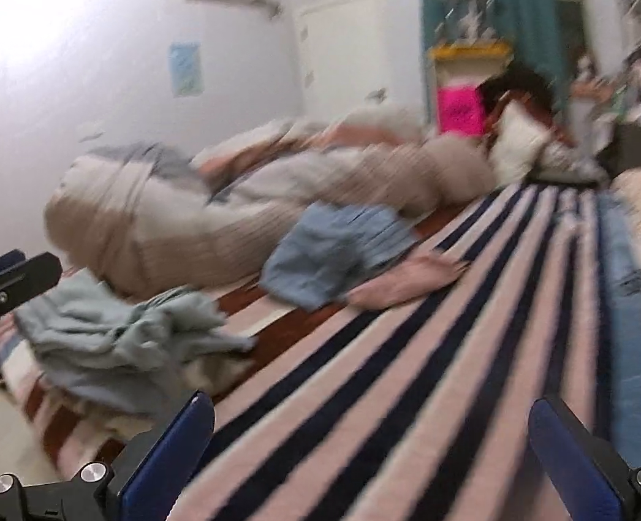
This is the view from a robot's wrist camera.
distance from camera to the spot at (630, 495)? Roughly 0.050 meters
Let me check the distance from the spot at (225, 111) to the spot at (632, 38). Roughly 3.048 meters
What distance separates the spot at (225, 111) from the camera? Roughly 2.822 meters
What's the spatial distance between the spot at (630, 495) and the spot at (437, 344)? Roughly 0.419 meters
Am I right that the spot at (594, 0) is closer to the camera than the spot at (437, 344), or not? No
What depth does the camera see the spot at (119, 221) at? Roughly 0.650 meters
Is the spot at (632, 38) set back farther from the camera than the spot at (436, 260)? Yes
